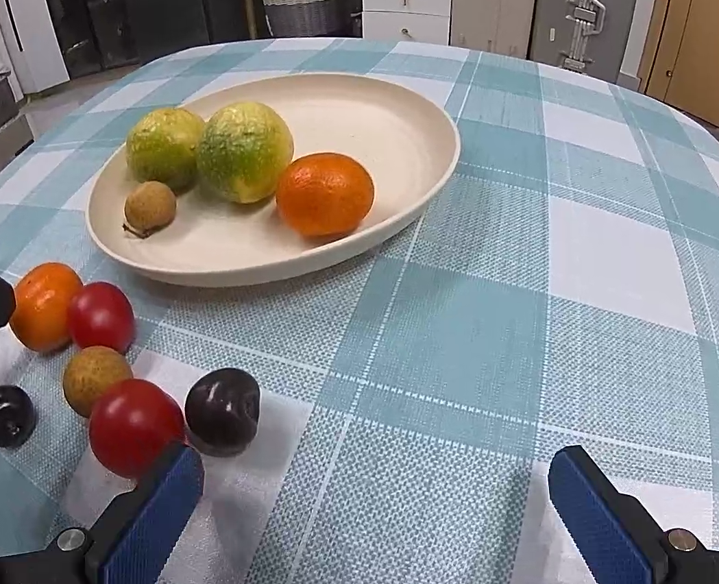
Is the spot at (321, 553) at a shallower depth than the spot at (267, 0)?

Yes

Which of the two, the spot at (244, 69) or the spot at (417, 265), is further from the camera?

The spot at (244, 69)

Between the spot at (627, 398) and the spot at (299, 188), which is at greater depth?

The spot at (299, 188)

